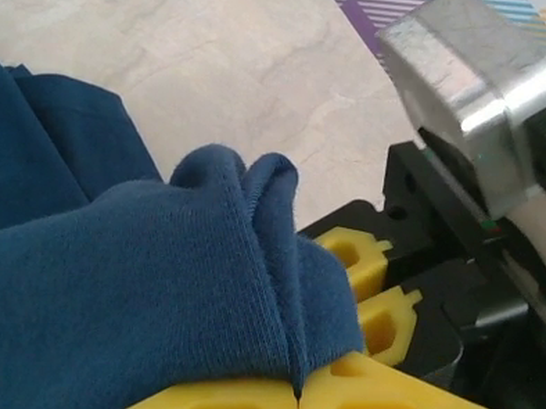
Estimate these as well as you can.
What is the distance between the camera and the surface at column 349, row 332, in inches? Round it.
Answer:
about 3 inches
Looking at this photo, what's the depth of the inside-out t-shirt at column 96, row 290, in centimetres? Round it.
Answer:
about 9 centimetres
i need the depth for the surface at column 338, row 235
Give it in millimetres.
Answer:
about 161 millimetres
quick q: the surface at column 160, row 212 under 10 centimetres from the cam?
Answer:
yes
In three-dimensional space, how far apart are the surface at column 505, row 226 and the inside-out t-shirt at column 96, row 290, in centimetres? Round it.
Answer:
about 11 centimetres
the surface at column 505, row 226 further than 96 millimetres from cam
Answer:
yes
